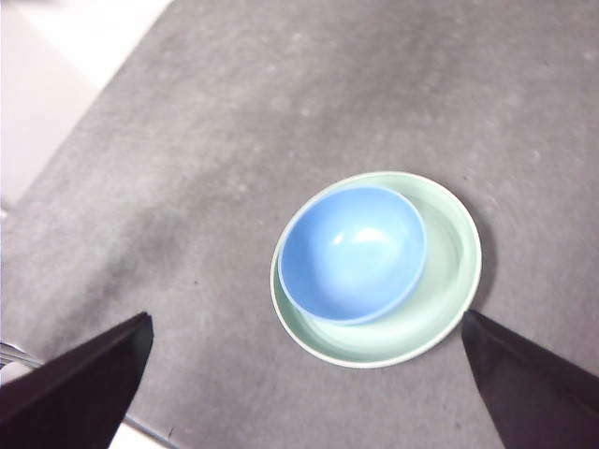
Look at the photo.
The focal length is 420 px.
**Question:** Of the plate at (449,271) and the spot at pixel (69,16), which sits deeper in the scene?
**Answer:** The spot at pixel (69,16).

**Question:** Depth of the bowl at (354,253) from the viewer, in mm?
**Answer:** 432 millimeters.

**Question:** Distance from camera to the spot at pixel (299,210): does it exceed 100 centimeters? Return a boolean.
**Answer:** False

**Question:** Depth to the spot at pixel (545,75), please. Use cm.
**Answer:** 44.6 centimeters.

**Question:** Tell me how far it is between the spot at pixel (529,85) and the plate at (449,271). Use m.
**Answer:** 0.226 meters.

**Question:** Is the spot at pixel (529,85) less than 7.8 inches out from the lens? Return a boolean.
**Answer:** False

